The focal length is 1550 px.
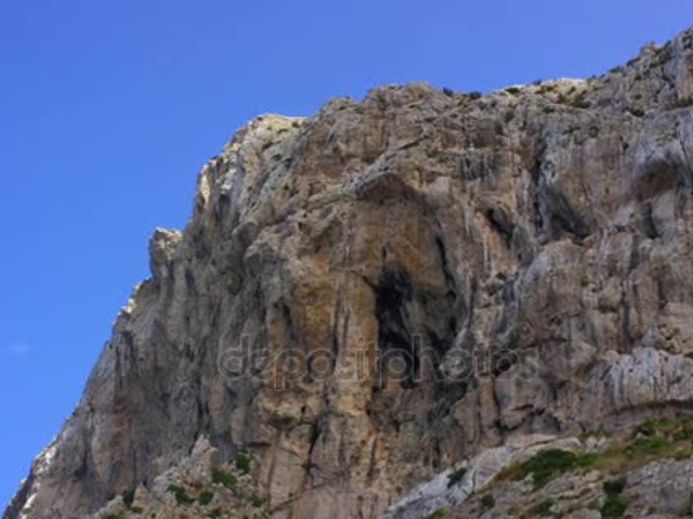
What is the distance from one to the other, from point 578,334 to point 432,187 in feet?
44.9

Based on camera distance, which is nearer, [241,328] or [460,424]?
[460,424]

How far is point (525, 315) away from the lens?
65236 mm

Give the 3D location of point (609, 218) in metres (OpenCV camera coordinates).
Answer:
(11.43, -1.80, 67.41)

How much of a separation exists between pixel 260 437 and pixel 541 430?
1514cm

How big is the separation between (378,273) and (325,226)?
3783mm

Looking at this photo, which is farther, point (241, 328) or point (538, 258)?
point (241, 328)

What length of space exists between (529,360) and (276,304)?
15504 millimetres

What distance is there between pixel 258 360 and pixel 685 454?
3116cm

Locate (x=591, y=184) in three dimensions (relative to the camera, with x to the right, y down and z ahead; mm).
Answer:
(10895, -3356, 68917)

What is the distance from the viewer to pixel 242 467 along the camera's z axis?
70.6 m

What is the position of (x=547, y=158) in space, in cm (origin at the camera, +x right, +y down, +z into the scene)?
(928, -468, 7151)

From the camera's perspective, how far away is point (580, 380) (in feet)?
204

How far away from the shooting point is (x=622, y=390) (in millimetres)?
59235

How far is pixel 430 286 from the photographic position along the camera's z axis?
7300cm

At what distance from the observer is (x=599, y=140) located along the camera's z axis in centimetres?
7028

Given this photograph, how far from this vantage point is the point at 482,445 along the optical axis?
64149 mm

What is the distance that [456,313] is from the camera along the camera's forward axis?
71.7m

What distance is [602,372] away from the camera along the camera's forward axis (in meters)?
61.1

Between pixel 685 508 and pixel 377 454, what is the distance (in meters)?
28.1
